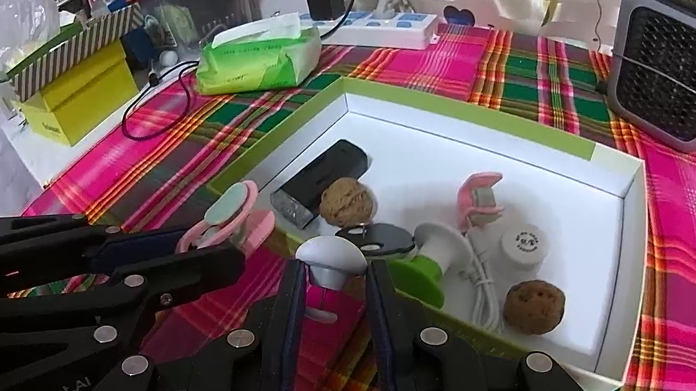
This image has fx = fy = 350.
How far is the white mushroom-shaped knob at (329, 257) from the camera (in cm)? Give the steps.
True size ≈ 1.9 cm
Edge pixels: (315, 236), (346, 281)
Apparent size = √((346 − 315)² + (281 − 236)²) = 55 px
Distance = focal length × true size ÷ apparent size = 350 × 1.9 ÷ 55 = 12.1 cm
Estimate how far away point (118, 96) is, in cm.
44.1
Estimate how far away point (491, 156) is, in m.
0.231
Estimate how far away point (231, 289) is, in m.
0.191
